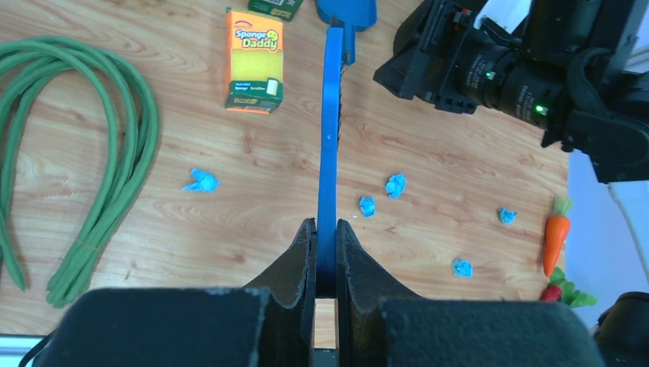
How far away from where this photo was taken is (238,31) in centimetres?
43.6

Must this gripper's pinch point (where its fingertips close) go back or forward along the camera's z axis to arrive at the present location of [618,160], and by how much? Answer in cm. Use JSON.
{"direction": "forward", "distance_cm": 9.0}

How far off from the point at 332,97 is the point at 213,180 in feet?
1.096

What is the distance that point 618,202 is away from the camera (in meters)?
0.266

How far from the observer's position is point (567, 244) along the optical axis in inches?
33.17

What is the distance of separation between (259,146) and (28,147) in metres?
0.274

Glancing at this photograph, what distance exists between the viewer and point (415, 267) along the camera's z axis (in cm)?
60.0

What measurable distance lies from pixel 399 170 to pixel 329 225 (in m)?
0.501

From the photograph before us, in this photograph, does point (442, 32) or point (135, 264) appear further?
point (135, 264)

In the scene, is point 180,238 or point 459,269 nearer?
point 180,238

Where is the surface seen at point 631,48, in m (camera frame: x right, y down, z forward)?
(0.224, -0.103, 0.244)

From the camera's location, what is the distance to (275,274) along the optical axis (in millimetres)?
85

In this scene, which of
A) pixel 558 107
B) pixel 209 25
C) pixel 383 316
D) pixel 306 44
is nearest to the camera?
pixel 383 316

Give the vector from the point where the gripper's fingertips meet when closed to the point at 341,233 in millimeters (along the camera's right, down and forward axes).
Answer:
(6, 0, -27)

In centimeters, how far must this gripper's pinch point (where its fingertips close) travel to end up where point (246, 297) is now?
11.6

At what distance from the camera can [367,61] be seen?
1.977ft

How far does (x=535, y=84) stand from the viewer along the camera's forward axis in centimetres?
27.7

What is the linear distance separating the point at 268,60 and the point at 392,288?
0.433 meters

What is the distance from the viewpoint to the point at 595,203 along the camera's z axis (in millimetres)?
809

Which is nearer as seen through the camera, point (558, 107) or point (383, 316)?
point (383, 316)

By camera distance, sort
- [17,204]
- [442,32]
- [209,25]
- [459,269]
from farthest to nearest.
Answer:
[459,269] → [209,25] → [17,204] → [442,32]

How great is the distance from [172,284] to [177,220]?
0.277 feet

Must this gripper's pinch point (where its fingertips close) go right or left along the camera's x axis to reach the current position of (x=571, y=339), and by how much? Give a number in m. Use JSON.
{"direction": "right", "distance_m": 0.025}

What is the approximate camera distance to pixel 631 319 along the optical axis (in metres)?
0.338

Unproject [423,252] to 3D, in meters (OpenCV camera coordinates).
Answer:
(0.172, 0.122, 0.611)

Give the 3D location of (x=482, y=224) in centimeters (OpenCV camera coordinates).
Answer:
(31.5, 7.8, 68.2)

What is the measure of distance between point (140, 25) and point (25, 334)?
40.3 centimetres
